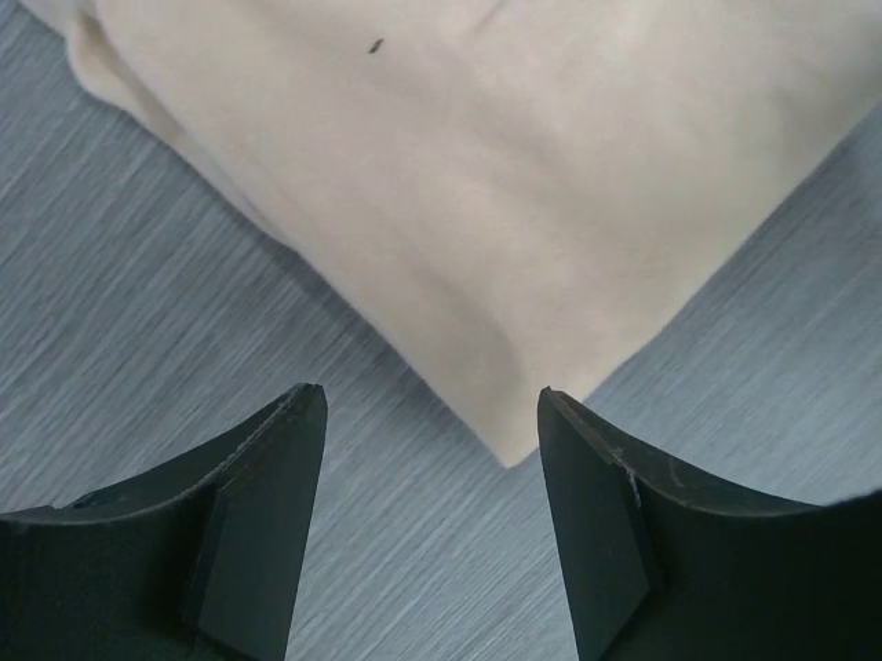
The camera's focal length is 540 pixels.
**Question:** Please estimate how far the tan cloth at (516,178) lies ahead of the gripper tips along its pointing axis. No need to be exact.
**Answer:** 7 cm

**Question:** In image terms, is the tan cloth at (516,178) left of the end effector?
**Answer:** no

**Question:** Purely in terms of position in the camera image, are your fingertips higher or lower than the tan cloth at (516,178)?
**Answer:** lower

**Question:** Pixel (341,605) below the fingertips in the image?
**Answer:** yes

